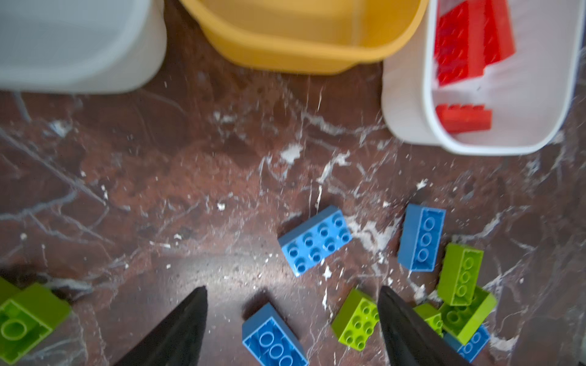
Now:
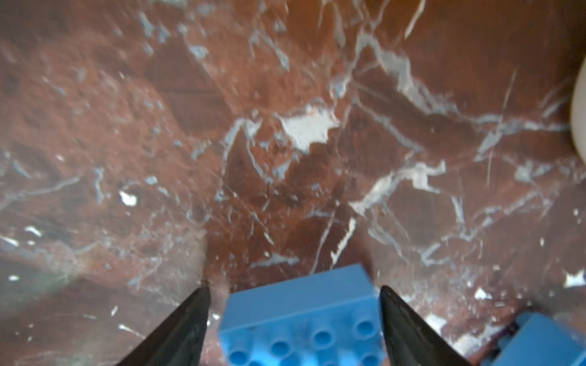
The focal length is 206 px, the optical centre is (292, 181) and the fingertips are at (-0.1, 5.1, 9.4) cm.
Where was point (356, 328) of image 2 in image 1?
[335, 224]
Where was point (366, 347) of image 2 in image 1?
[342, 232]
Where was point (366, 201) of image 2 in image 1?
[322, 176]
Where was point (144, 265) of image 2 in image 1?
[232, 238]
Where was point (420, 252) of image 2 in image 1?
[352, 192]
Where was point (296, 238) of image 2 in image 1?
[298, 202]
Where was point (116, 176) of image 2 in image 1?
[214, 197]
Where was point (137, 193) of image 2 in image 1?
[225, 203]
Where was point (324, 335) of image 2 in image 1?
[324, 231]
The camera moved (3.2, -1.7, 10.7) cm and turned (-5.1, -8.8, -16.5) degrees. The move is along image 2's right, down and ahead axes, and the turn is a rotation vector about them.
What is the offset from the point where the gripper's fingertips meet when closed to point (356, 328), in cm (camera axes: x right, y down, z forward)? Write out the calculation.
Same point in image 1: (335, 224)
Lens distortion: small
With the camera's turn undone = (335, 224) rotated by (5.1, 8.8, 16.5) degrees = (356, 222)
Parallax in y = 222 − 328 = -106 px
Pixels from centre = 222 − 181 = 41 px
Depth = (focal length × move down − pixels from centre × move ahead) ÷ parallax = (206 × (-1.7) − 41 × 10.7) ÷ (-106) = (-350.2 − 438.7) ÷ (-106) = -788.9 ÷ (-106) = 7.4 cm
Right of the camera ≈ 2.3 cm
Down from the camera ≈ 4.9 cm
From the fingertips = (right, down, depth) − fingertips = (2.3, 4.9, 7.4) − (-0.1, 5.1, 9.4) = (2.4, -0.2, -2.0) cm
Would the fingertips close on that exact spot? maybe
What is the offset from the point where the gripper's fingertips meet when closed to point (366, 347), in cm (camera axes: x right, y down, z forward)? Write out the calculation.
Same point in image 1: (342, 232)
Lens distortion: small
With the camera's turn undone = (342, 232) rotated by (5.1, 8.8, 16.5) degrees = (360, 232)
Parallax in y = 232 − 347 = -115 px
Pixels from centre = 232 − 181 = 51 px
Depth = (focal length × move down − pixels from centre × move ahead) ÷ parallax = (206 × (-1.7) − 51 × 10.7) ÷ (-115) = (-350.2 − 545.7) ÷ (-115) = -895.9 ÷ (-115) = 7.8 cm
Right of the camera ≈ 2.8 cm
Down from the camera ≈ 5.9 cm
From the fingertips = (right, down, depth) − fingertips = (2.8, 5.9, 7.8) − (-0.1, 5.1, 9.4) = (2.9, 0.8, -1.6) cm
Would the fingertips close on that exact spot? maybe
